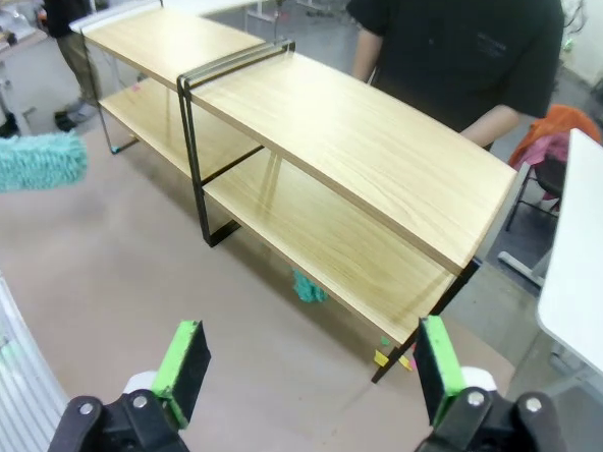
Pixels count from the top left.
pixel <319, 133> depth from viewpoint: 397 millimetres.
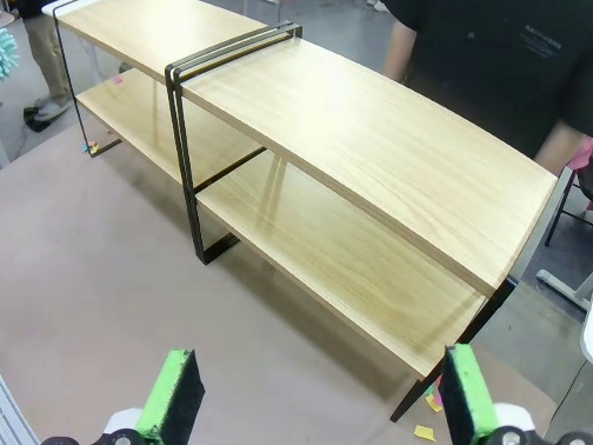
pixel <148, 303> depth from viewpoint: 602 millimetres.
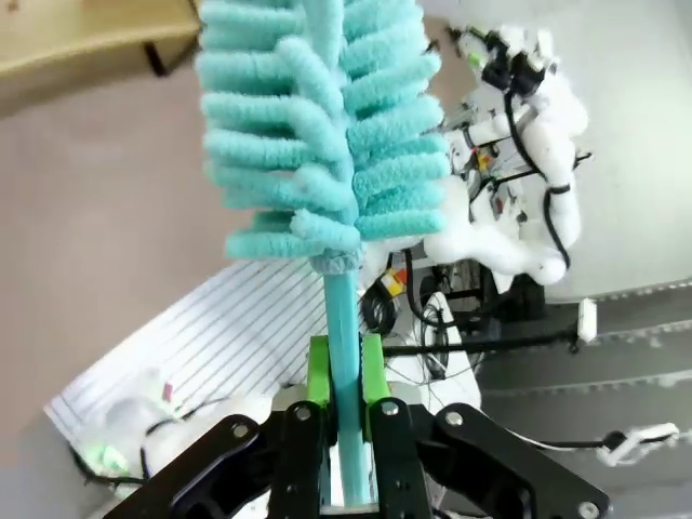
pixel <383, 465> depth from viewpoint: 85 millimetres.
